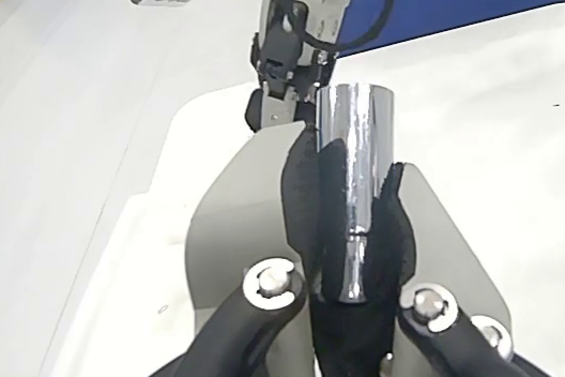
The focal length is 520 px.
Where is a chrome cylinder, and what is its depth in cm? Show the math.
Location: (352, 116)
Edge pixels: (355, 84), (355, 302)
Apparent size = 302 - 84 = 218 px
Physical size ≈ 5.4 cm
Distance = focal length * physical size / apparent size = 520 * 5.4 / 218 = 12.9 cm
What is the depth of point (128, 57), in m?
2.37
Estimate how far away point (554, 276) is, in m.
0.40
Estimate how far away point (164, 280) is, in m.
0.47
